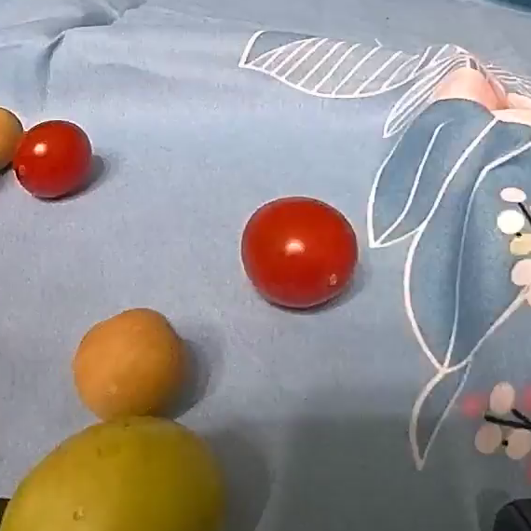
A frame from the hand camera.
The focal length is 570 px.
Query: Under the rule 'ignore the green fruit seen at (x=112, y=524) unless it is the nearer of it and the red fruit seen at (x=298, y=251) to the lens', is the green fruit seen at (x=112, y=524) ignored?
Result: no
Query: Sweeping the gripper from the image's right edge toward its left edge, which object does it meet first, the red fruit seen at (x=298, y=251) or the green fruit seen at (x=112, y=524)?
Result: the red fruit
Query: Which direction, left or right, is a sideways-moving arm going if it passes over the green fruit seen at (x=112, y=524) before the red fruit seen at (x=298, y=251)?
Result: right
Query: A robot must accept the correct claim about distance to the camera. Which does it accept: the red fruit seen at (x=298, y=251) is nearer or the green fruit seen at (x=112, y=524) is nearer?
Result: the green fruit is nearer
Query: If you read the image row by row starting at the bottom edge, which of the green fruit seen at (x=112, y=524) or the red fruit seen at (x=298, y=251) comes up first?
Result: the green fruit
